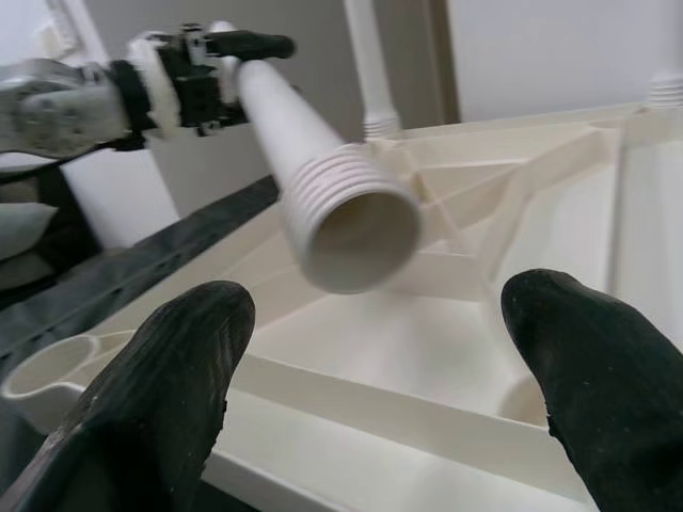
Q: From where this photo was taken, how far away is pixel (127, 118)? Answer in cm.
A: 28.4
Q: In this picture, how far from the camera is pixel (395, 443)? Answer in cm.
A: 17.2
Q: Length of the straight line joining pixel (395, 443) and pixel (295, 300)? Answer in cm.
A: 12.3
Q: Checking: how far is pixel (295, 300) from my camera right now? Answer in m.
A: 0.274
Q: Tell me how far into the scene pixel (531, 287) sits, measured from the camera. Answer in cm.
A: 9.0
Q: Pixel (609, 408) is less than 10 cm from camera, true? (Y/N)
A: Y
